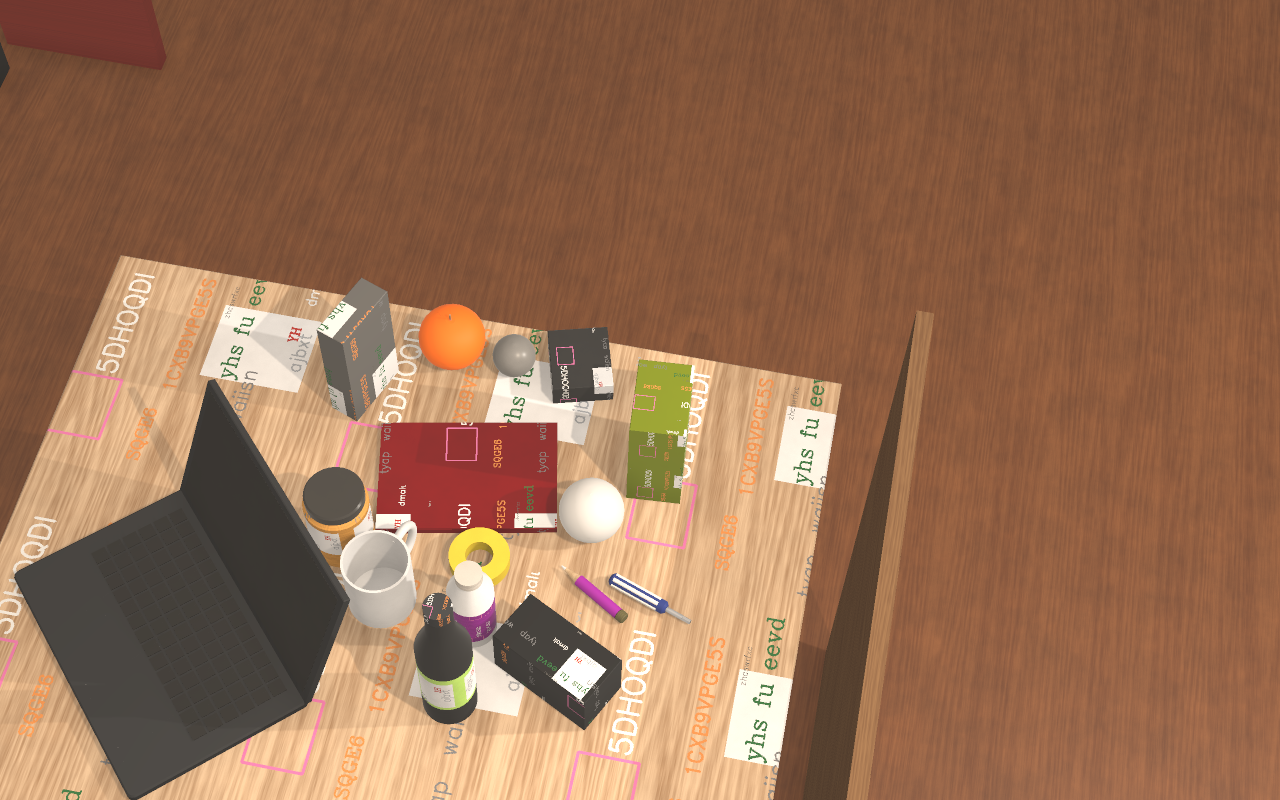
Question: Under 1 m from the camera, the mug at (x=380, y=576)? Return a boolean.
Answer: false

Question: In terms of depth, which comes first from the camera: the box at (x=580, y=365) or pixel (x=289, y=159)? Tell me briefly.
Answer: The box at (x=580, y=365) is closer.

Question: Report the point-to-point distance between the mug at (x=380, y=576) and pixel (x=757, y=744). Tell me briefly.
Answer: The distance is about 0.5 m.

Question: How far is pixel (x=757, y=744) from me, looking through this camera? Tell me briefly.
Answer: That's 2.1 m.

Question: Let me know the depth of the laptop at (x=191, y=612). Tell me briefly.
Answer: 2.1 m from the camera.

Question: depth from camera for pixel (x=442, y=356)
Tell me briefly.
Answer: Approximately 2.3 m.

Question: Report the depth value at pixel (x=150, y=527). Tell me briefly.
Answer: The depth is 2.2 m.

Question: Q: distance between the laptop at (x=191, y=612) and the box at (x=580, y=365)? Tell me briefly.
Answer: Roughly 0.5 m in a straight line.

